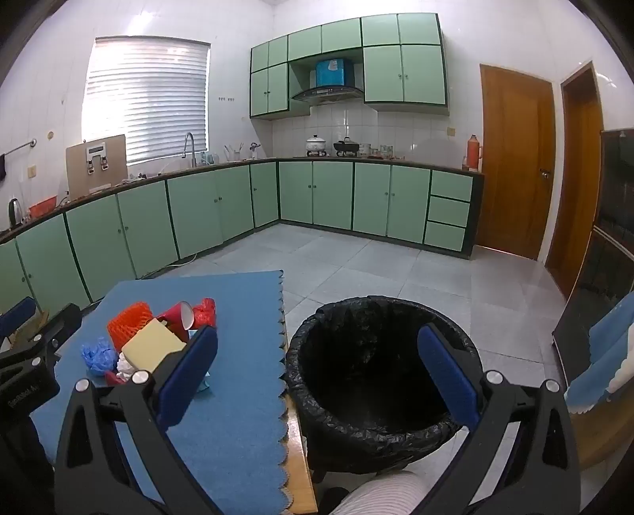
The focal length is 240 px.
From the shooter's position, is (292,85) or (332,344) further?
(292,85)

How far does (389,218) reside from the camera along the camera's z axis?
2.145m

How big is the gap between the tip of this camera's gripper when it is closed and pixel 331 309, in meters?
0.355

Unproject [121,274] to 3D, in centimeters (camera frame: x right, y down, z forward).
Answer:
(-144.0, 10.9, 134.4)

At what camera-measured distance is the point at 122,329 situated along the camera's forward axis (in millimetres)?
317

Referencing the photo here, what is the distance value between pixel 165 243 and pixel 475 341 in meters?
2.181

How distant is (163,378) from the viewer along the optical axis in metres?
0.067

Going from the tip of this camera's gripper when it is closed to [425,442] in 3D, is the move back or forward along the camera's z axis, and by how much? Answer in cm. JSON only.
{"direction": "forward", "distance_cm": 9.3}

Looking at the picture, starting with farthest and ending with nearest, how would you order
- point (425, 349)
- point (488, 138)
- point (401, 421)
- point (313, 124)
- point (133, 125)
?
1. point (313, 124)
2. point (488, 138)
3. point (133, 125)
4. point (401, 421)
5. point (425, 349)

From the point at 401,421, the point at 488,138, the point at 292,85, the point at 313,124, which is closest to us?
the point at 401,421

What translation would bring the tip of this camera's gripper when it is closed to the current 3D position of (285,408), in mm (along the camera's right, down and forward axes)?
(-47, 174, 166)

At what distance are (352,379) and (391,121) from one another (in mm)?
2520

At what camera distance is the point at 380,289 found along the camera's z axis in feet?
4.946

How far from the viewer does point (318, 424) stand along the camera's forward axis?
27.0cm

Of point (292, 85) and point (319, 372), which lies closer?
point (319, 372)

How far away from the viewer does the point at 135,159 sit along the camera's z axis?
158.9 centimetres

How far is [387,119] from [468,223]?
137.9 cm

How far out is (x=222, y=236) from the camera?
2136mm

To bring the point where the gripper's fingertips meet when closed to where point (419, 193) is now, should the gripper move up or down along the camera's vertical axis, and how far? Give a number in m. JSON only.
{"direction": "up", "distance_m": 0.596}

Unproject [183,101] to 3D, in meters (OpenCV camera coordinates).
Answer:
(-1.367, -1.596, 1.796)

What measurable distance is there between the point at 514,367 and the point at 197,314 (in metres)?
1.305

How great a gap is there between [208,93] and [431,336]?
292.7 cm

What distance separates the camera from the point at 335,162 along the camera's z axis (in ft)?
7.248

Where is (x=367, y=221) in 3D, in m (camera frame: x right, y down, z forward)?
(0.463, -0.359, 2.272)

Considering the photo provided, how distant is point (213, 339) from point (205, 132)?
9.004 feet

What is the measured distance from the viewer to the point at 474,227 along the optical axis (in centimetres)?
174.4
